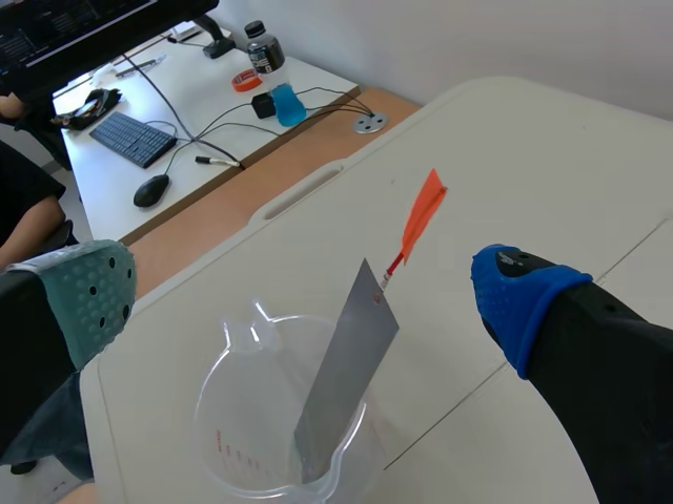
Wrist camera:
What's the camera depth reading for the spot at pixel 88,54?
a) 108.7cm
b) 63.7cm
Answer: a
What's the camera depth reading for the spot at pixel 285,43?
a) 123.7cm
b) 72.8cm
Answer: a
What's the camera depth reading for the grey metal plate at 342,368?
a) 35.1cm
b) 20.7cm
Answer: b
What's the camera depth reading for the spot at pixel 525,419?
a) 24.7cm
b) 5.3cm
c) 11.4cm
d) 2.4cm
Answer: a
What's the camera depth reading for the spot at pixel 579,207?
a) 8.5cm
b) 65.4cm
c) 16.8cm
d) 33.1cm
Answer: d
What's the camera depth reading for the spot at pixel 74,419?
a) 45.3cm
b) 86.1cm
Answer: b
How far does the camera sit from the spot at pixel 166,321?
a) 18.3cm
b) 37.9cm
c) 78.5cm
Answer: b
